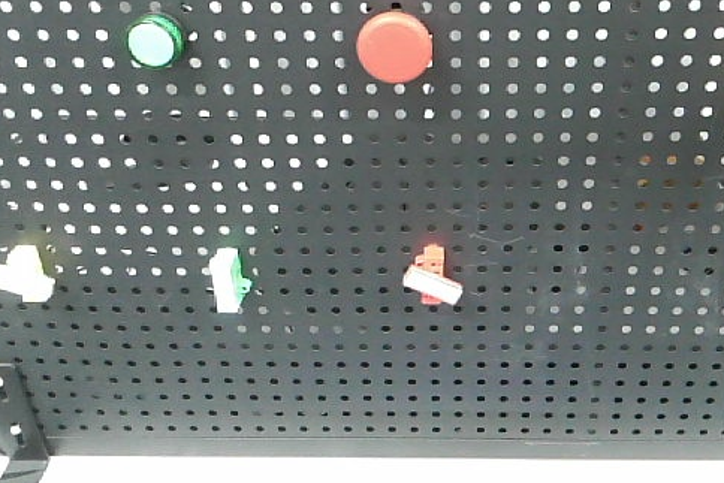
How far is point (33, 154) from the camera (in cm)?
43.2
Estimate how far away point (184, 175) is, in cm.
43.7
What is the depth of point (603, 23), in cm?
39.2
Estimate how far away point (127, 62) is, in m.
0.406
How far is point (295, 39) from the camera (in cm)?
39.5
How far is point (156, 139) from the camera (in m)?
0.429
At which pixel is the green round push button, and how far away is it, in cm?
(154, 41), 38.7 cm
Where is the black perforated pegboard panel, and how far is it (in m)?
(328, 115), 0.417 m
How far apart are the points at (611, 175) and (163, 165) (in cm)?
26.5
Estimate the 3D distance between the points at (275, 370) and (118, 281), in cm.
11.9
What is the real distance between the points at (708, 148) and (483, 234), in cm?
14.3
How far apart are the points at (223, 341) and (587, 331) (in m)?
0.244
